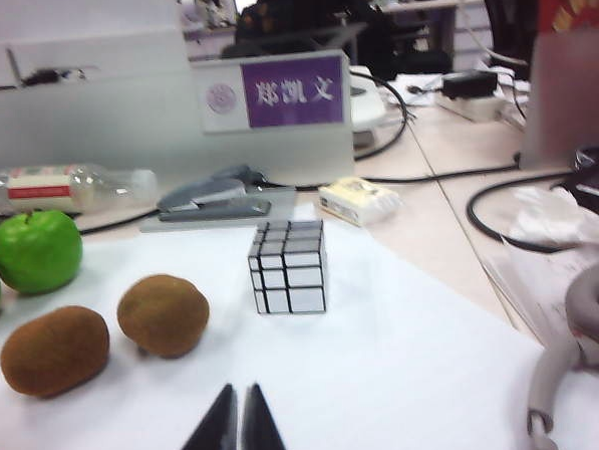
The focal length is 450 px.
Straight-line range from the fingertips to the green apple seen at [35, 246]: 0.390 m.
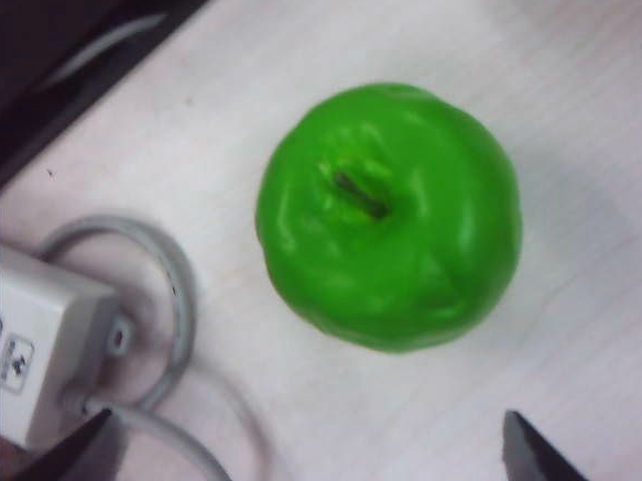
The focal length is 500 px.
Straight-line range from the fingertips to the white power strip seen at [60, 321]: 0.126 m.
